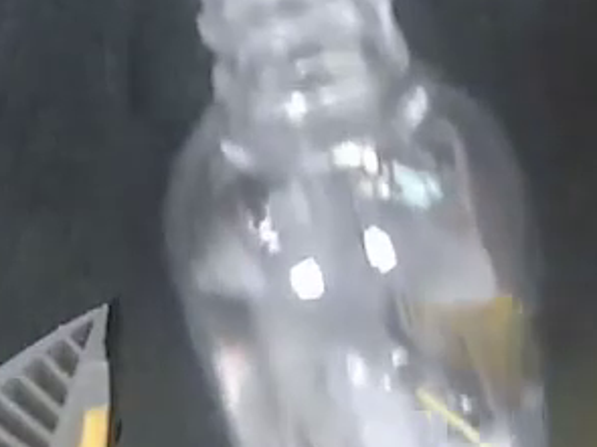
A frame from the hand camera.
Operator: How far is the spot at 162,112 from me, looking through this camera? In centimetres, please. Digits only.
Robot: 12.1
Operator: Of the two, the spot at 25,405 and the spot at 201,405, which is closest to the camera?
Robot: spot at 25,405
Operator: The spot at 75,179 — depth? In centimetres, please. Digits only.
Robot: 12.7
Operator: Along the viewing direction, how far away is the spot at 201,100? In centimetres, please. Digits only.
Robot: 11.9
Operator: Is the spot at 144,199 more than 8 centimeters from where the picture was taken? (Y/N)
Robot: Y.
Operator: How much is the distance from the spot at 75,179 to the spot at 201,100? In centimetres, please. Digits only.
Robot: 2.2
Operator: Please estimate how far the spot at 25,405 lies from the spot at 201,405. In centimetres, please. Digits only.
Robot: 5.4
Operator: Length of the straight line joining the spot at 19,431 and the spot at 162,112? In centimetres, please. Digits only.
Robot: 4.5
